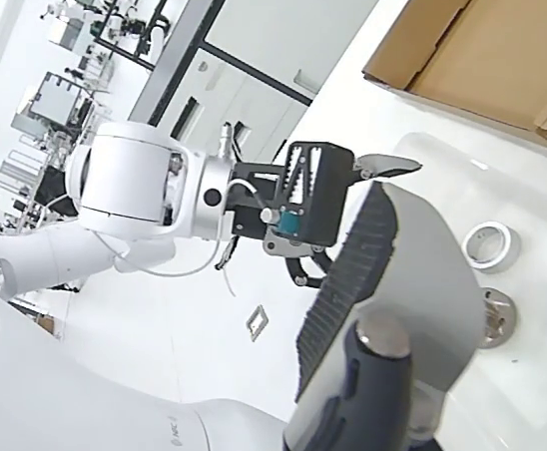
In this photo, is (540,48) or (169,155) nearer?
(169,155)

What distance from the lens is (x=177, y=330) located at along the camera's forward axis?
3.082 metres

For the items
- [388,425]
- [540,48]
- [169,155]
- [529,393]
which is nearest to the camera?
[388,425]

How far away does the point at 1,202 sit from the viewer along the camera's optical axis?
5.288 metres

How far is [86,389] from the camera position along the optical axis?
0.468 m

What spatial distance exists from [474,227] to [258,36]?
0.720 metres

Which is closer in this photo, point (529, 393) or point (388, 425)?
point (388, 425)

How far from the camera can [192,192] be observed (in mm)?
398

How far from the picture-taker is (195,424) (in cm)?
53.4

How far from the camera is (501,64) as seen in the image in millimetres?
623

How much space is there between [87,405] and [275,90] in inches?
33.77

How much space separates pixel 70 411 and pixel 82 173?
0.749 feet

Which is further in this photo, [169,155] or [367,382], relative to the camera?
[169,155]

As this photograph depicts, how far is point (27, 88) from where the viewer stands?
515.6cm

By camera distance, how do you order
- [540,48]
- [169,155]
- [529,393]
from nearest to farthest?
[169,155] → [529,393] → [540,48]

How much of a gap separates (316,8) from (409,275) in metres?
1.145

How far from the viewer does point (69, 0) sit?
185.41 inches

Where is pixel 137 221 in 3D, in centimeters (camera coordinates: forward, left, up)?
(40.3, 12.0, 0.2)

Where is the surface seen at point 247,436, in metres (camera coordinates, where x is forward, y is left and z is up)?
(0.544, 0.034, -0.233)

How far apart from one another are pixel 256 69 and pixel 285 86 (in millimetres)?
84

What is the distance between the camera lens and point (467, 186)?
59.3 centimetres

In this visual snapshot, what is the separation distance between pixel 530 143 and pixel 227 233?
0.332m

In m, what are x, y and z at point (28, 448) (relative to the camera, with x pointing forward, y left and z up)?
(0.370, 0.204, -0.191)
